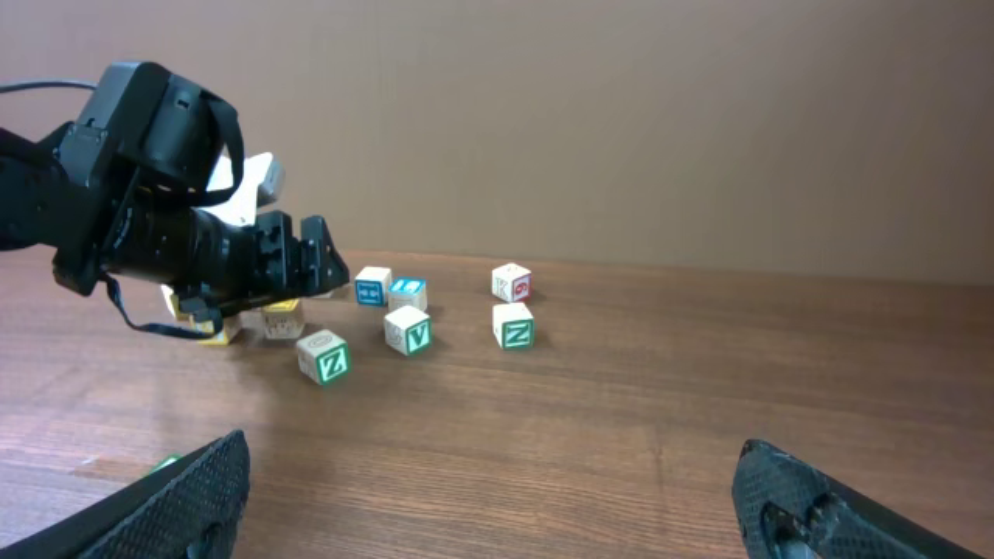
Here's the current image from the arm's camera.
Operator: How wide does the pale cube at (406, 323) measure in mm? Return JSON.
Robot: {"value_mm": 40}
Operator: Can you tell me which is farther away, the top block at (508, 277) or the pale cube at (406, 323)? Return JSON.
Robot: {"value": "top block"}
